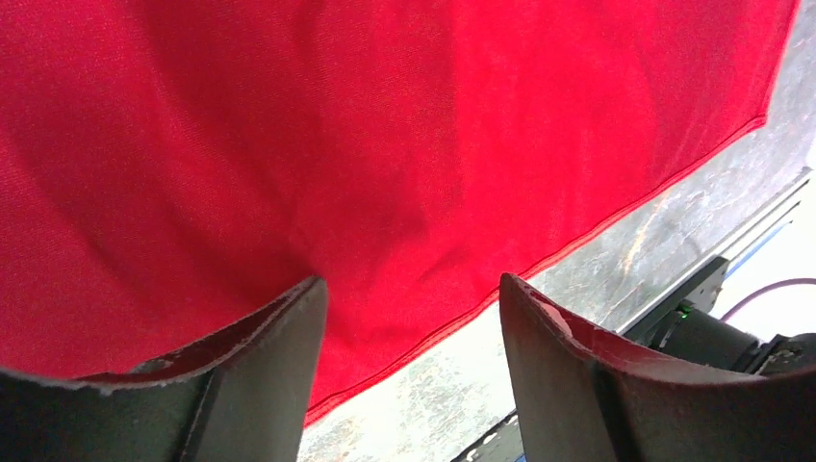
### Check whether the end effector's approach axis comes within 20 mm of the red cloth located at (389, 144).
no

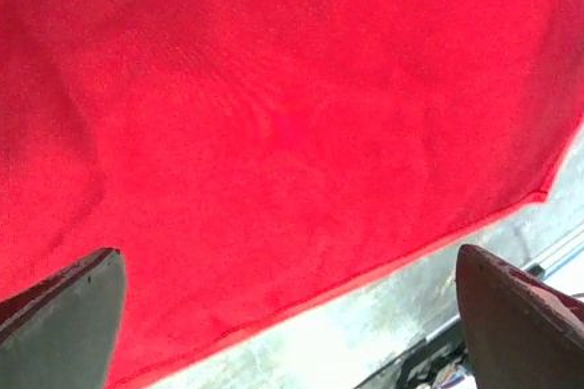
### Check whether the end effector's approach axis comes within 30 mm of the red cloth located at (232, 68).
yes

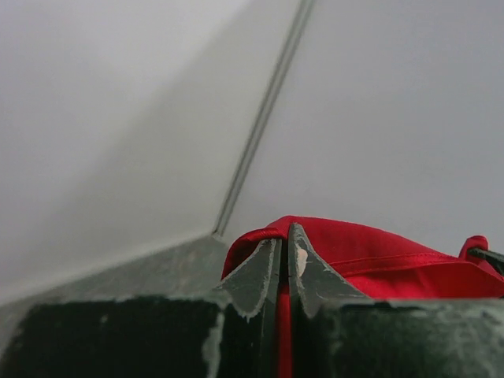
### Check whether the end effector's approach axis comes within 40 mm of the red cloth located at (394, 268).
no

